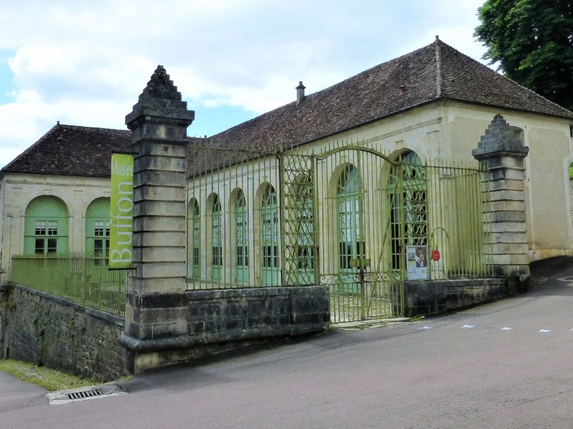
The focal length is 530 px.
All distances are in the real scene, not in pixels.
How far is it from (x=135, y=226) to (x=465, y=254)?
7.71 meters

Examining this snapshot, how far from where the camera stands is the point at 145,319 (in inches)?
305

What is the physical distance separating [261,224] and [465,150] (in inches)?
353

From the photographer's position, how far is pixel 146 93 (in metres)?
8.14

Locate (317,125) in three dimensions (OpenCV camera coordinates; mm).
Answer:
(1153, -3338, 20045)

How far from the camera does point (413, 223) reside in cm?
1126

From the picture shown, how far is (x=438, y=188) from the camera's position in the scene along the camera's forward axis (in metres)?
13.7

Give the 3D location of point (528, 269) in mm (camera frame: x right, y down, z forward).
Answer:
(5499, 1265, 12413)

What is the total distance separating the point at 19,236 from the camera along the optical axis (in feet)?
85.4

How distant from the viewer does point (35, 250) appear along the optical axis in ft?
88.2

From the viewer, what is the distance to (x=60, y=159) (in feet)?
90.7

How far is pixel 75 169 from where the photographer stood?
2765 cm

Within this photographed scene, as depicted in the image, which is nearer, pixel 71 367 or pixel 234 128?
pixel 71 367

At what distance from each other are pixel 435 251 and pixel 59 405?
7.68 metres

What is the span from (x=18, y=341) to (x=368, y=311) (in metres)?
16.0

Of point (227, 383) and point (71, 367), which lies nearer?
point (227, 383)

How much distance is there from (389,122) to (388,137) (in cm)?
46

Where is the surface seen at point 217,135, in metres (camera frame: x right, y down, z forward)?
(-4.00, -4.59, 30.77)

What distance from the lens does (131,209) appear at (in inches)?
336

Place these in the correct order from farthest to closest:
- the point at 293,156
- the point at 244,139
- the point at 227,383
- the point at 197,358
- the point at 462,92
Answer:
the point at 244,139 → the point at 462,92 → the point at 293,156 → the point at 197,358 → the point at 227,383

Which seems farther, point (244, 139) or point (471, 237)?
point (244, 139)

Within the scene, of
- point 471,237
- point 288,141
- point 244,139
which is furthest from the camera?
point 244,139

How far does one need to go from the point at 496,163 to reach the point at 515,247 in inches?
76.7
